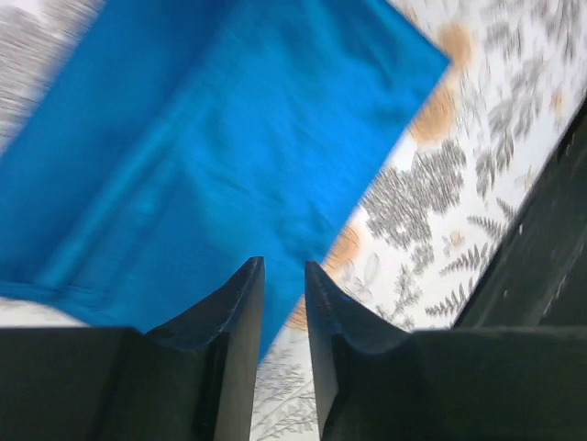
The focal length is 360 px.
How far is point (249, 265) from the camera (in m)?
0.131
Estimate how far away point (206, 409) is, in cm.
3.9
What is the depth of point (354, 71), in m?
0.214
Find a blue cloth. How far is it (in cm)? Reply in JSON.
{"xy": [206, 135], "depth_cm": 19.8}
